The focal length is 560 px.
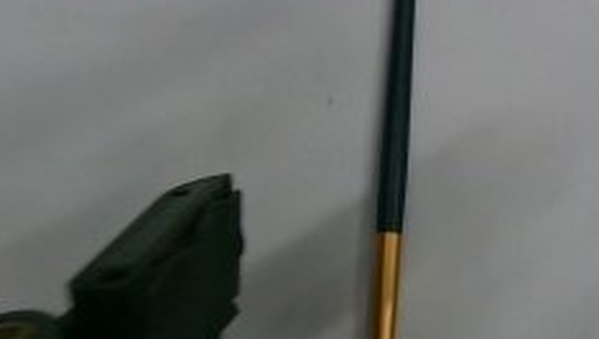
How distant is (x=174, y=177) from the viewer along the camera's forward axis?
0.160 metres

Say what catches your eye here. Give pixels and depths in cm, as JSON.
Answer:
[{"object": "paintbrush", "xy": [391, 128], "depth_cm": 16.1}]

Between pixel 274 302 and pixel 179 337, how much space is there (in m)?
0.078

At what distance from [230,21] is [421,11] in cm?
5.8

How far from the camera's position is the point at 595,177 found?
0.162 meters

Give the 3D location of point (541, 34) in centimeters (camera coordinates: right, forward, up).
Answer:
(7.7, 17.0, 4.3)

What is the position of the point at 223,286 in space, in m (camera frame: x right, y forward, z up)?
(-0.012, 0.094, -0.020)

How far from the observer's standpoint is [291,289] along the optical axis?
0.508ft

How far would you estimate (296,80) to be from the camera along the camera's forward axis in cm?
16.5

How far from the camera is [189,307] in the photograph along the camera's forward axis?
81mm

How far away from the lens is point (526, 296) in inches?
6.12

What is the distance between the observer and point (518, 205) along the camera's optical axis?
16.0 cm

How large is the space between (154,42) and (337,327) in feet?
0.316

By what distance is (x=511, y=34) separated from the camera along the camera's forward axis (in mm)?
169

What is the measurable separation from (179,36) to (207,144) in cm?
3.2
